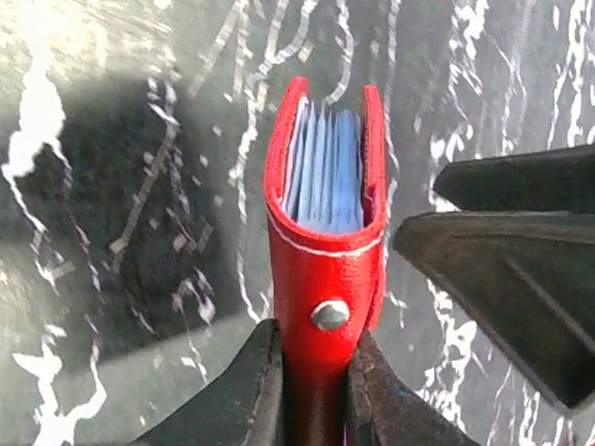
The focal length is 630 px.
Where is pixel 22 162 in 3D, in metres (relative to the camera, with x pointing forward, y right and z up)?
(0.170, -0.073, 0.016)

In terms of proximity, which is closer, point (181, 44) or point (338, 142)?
point (338, 142)

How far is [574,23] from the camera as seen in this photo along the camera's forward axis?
335mm

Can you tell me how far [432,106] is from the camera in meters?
0.275

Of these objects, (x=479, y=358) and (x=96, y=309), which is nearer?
(x=96, y=309)

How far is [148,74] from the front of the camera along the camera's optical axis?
0.616 feet

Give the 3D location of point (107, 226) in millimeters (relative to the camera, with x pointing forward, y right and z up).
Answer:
(190, -56, -1)

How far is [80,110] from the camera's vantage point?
6.97 inches

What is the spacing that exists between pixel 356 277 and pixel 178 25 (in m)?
0.118

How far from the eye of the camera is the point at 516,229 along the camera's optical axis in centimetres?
18.5

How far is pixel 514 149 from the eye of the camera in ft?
1.070

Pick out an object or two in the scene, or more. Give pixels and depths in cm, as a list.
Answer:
- card holder (325, 249): 9.9 cm

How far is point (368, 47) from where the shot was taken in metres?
0.242

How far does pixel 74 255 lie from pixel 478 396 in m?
0.265

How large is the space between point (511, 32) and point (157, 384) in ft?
0.744

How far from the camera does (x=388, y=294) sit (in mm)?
284

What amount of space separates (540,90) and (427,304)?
0.425 ft
